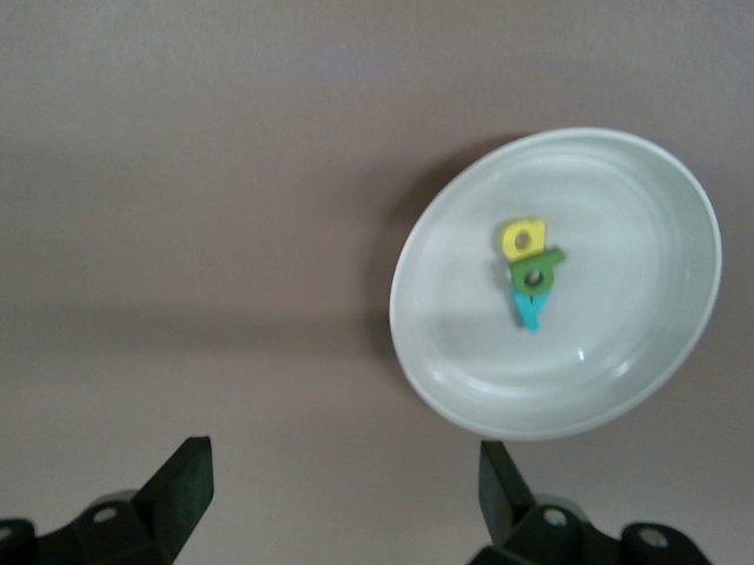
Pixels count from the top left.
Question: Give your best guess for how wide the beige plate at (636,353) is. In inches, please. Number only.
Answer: 7.8

